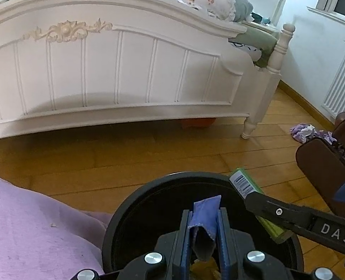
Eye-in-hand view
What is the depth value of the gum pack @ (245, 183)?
around 0.200 metres
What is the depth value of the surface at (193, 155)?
around 1.065 metres
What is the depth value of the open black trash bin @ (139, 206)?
around 0.307 metres
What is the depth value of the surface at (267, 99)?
around 1.063 metres
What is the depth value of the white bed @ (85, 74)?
around 0.759 metres
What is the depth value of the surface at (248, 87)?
around 1.025 metres
